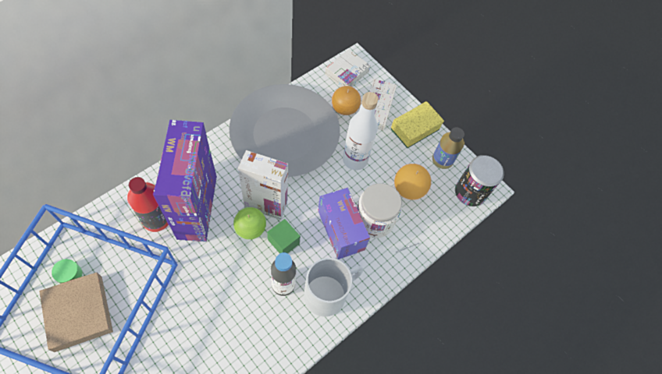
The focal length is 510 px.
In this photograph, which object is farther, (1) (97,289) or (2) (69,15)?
(2) (69,15)

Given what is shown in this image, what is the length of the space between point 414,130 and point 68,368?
33.54 inches

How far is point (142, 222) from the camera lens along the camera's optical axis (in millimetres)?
1025

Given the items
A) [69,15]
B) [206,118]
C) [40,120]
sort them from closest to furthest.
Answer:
[69,15], [40,120], [206,118]

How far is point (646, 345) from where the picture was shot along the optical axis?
5.842 ft

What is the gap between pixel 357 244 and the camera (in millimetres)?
1022

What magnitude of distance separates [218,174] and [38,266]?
0.397 metres

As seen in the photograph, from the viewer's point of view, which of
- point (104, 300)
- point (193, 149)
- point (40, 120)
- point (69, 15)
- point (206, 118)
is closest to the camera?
point (193, 149)

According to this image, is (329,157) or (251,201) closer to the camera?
(251,201)

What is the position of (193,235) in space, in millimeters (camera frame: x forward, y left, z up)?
(1032, 276, -98)

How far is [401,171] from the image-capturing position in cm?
110.5

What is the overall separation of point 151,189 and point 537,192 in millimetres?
1566

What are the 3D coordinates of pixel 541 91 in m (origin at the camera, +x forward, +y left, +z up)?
(2.259, -0.928, 0.422)

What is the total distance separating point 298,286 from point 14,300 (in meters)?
0.537

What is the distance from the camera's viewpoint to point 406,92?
1.282 meters

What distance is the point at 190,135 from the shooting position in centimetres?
92.6

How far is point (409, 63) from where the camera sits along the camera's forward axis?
2270 millimetres

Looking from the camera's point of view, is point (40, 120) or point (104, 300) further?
point (40, 120)

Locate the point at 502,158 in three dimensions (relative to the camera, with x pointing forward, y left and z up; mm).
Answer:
(2083, -697, 116)

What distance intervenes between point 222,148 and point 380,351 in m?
0.924

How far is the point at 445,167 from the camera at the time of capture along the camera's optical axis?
118.1 centimetres

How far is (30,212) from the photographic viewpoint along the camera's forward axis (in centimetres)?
142.5

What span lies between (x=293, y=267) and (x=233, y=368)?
8.88 inches
